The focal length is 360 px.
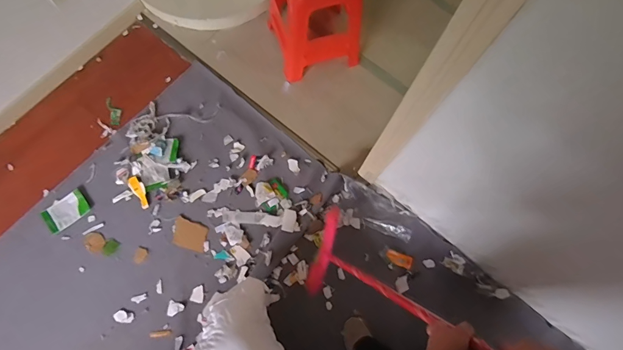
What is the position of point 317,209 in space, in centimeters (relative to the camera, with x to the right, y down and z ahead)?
(2.7, 14.5, 149.7)

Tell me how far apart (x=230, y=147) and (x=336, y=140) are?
49.2 centimetres

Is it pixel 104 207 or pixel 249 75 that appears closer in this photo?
pixel 104 207

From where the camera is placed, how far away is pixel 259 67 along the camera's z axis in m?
1.668

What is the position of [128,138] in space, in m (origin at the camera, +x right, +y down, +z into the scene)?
(-0.790, -0.160, 1.538)

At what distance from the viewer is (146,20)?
1.683 metres

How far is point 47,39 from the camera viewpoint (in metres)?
1.489

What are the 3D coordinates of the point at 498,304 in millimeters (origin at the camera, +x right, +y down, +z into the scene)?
(711, 491, 1347)

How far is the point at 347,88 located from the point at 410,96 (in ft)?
2.797

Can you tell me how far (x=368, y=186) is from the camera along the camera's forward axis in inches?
55.53

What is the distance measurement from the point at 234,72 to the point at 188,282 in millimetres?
953

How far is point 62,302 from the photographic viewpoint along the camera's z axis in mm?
1364

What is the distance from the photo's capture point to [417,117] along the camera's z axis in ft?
2.917

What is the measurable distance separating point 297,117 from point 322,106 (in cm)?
12.6

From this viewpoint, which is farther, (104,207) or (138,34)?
(138,34)

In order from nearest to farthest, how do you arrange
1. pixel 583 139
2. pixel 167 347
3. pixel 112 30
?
pixel 583 139 → pixel 167 347 → pixel 112 30

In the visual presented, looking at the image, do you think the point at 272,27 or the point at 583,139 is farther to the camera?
the point at 272,27

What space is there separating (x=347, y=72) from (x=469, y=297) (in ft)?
3.584

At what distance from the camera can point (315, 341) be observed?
4.517 ft

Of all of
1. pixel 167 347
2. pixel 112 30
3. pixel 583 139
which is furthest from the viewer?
pixel 112 30

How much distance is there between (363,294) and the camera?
1.418 metres

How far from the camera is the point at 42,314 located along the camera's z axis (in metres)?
1.358

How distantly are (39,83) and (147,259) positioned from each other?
923mm
